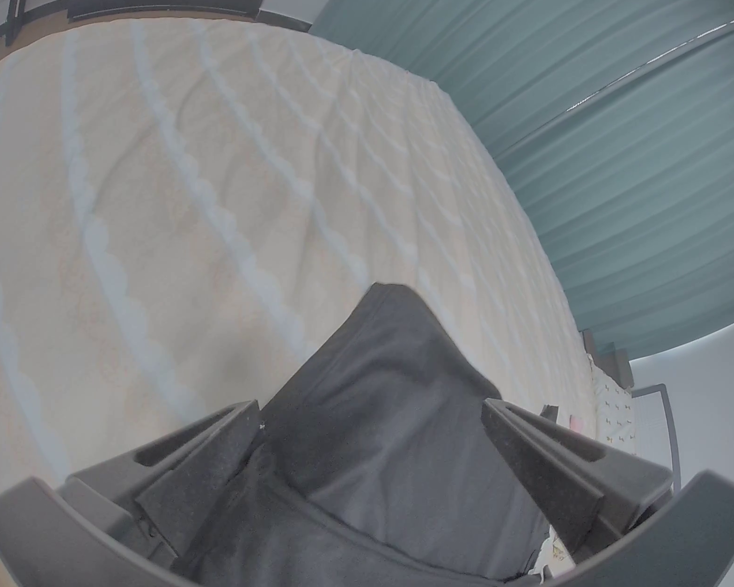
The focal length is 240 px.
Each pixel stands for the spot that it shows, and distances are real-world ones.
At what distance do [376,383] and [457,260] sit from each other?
8.77 inches

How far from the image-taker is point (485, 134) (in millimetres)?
1122

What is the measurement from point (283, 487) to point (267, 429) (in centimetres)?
3.6

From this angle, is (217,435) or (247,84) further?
(247,84)

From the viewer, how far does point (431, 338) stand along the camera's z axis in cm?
20.6

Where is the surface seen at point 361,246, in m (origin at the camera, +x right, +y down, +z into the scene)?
(-0.005, -0.042, 0.216)

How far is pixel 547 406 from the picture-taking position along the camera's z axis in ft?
1.325

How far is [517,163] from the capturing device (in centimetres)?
111.0

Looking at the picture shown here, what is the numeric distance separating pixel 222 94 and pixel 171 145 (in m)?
0.094

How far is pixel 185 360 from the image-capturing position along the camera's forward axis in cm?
11.1

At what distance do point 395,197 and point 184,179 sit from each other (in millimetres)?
223

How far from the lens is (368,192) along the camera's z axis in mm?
256

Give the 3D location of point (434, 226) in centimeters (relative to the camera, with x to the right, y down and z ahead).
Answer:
(9.1, -9.1, 31.6)

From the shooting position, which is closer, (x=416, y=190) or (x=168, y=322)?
(x=168, y=322)

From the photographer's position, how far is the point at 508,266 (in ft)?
1.596

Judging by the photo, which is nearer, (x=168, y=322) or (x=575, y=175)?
(x=168, y=322)

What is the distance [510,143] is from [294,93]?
4.389ft

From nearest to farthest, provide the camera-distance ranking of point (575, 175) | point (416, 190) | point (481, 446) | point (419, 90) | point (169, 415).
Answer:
1. point (169, 415)
2. point (481, 446)
3. point (416, 190)
4. point (419, 90)
5. point (575, 175)

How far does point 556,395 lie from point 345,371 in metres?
0.614

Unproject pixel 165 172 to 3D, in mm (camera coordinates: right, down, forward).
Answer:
(-141, -84, 128)

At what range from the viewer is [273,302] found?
153mm

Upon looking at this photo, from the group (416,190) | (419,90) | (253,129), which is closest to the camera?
(253,129)

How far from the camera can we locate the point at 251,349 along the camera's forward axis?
13.6 centimetres
